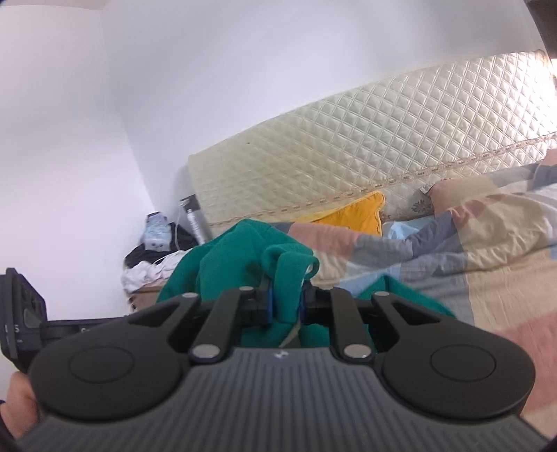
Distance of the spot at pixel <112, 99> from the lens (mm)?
~1240 mm
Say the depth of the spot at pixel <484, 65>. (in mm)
~587 mm
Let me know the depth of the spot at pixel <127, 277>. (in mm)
~1143 mm
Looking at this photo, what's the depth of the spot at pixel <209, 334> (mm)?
~66 mm
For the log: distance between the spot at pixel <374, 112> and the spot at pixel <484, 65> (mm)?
~476 mm
